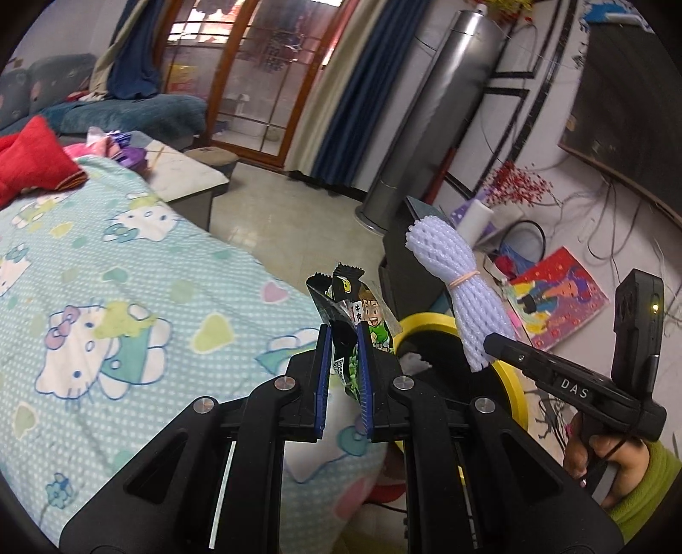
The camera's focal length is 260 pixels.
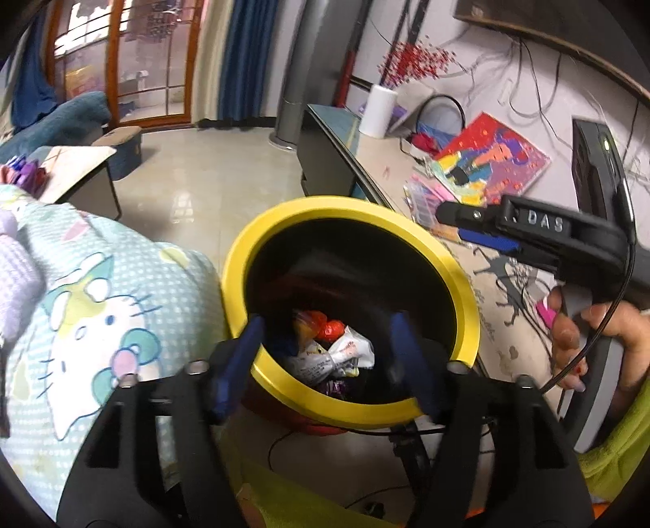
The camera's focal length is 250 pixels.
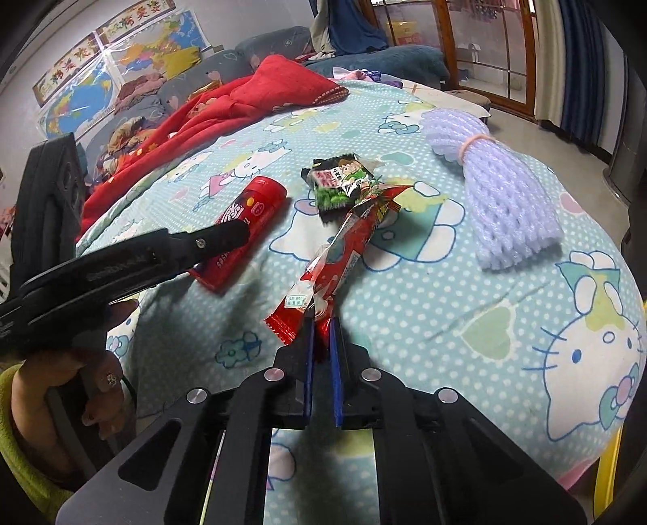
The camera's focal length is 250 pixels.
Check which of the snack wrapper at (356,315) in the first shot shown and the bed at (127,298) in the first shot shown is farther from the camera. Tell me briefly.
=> That's the bed.
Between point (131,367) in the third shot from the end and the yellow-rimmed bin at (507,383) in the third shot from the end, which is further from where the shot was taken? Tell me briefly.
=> The yellow-rimmed bin at (507,383) in the third shot from the end is more distant.
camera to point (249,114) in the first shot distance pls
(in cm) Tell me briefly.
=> It's 189.6 cm away.
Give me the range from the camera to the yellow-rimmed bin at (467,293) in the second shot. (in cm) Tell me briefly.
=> It's 25.7 cm away.
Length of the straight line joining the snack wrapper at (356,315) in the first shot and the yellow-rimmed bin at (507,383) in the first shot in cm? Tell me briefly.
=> Straight line: 38.5 cm.
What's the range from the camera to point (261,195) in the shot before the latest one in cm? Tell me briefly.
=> 116.7 cm from the camera.
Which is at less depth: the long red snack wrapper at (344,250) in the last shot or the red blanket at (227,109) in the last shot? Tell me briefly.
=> The long red snack wrapper is in front.
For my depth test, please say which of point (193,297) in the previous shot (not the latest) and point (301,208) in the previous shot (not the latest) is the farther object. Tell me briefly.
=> Point (301,208) in the previous shot (not the latest), I'd say.
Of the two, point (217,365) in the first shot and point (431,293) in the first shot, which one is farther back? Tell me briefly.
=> Point (431,293) in the first shot is further away.
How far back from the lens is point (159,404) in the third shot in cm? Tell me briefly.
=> The camera is 11.7 cm from point (159,404) in the third shot.
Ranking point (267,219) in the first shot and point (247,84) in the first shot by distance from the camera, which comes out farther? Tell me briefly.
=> Point (247,84) in the first shot is further away.
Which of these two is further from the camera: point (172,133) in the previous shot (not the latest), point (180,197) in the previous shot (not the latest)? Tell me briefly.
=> It's point (172,133) in the previous shot (not the latest).
